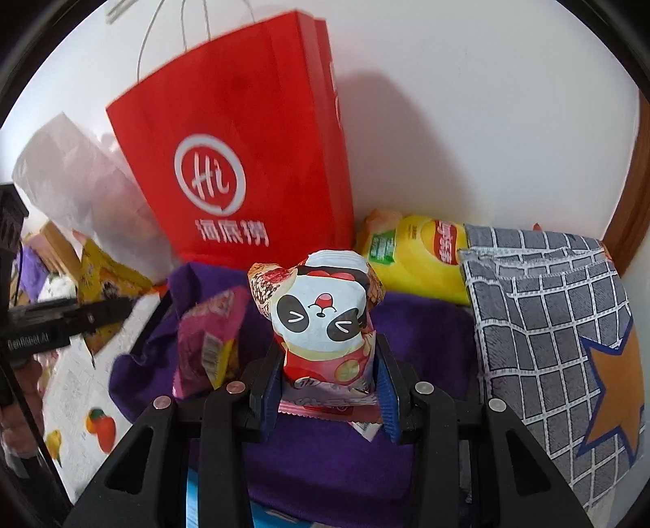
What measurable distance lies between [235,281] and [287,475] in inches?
8.47

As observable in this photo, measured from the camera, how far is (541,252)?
0.694ft

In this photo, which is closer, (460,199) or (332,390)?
(332,390)

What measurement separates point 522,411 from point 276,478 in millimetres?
206

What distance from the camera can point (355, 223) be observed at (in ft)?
1.082

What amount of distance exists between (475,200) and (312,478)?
357 mm

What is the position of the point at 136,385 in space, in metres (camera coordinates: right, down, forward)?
(-0.222, 0.126, 0.202)

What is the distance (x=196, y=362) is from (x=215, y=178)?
0.163 metres

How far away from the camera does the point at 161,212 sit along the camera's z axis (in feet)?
0.795

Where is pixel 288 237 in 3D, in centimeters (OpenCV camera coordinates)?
(-3.8, -3.6, 22.7)

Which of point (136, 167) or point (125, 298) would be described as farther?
point (136, 167)

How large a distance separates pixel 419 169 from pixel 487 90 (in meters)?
0.137

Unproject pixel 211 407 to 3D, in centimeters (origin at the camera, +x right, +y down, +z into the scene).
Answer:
(-3.7, 4.1, 6.4)

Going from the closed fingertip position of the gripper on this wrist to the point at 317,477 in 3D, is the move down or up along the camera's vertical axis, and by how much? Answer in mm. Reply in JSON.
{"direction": "down", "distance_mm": 128}

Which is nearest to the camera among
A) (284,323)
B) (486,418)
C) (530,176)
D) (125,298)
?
(486,418)

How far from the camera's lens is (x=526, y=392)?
0.466 ft

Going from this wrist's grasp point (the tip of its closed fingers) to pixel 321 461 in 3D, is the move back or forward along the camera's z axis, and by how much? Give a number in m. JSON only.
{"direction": "forward", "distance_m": 0.036}

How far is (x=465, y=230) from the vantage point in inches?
10.14

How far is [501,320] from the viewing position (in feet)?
0.564

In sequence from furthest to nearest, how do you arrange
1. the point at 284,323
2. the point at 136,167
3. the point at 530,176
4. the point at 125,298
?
the point at 530,176 → the point at 136,167 → the point at 125,298 → the point at 284,323

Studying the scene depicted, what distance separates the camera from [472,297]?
0.191 metres

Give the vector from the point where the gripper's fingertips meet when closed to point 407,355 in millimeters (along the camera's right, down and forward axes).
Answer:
(70, 36, 86)

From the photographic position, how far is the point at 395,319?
23.2cm

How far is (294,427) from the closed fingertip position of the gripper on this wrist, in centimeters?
11.5

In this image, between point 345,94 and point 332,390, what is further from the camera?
point 345,94

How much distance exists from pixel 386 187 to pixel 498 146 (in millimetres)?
157

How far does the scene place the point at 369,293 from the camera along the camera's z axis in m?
0.103
